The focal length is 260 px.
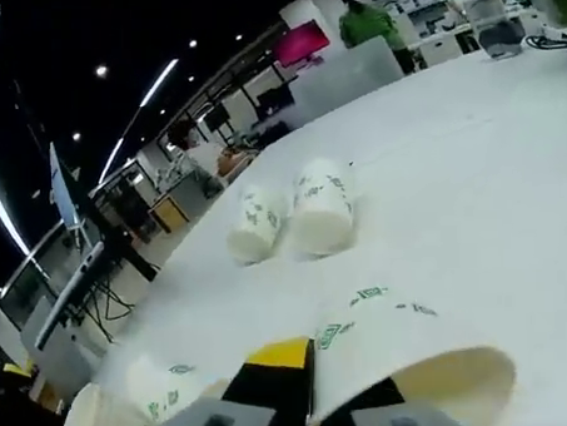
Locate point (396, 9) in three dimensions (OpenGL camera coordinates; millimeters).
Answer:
(1733, 3358, -3073)

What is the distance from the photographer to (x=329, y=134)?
67.7 centimetres

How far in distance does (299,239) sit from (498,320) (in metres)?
0.19

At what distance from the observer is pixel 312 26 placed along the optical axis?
2245 mm

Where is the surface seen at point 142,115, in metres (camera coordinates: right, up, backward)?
(-3.195, 2.111, -4.991)

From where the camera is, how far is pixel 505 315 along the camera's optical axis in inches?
4.04

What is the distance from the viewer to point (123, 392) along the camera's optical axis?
0.876ft

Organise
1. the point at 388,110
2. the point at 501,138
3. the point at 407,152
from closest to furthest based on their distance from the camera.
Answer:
the point at 501,138, the point at 407,152, the point at 388,110

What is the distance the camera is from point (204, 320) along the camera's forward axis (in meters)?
0.30

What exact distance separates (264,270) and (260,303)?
5.8 cm

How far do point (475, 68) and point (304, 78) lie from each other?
66.1 centimetres

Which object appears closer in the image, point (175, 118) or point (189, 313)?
point (189, 313)

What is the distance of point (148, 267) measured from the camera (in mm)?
646

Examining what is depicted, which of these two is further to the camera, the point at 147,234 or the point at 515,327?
the point at 147,234

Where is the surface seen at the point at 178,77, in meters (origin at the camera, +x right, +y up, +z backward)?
(-2.158, 2.662, -4.464)

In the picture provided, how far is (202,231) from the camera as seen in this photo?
0.66 m

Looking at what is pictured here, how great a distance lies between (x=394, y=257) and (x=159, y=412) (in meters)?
0.22

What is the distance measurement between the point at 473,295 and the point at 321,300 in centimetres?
12.5

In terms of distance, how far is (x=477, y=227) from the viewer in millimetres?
165

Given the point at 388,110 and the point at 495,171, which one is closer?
the point at 495,171

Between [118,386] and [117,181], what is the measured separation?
6.24 meters

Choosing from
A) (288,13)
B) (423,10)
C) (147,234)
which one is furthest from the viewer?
(147,234)

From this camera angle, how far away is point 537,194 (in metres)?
0.14
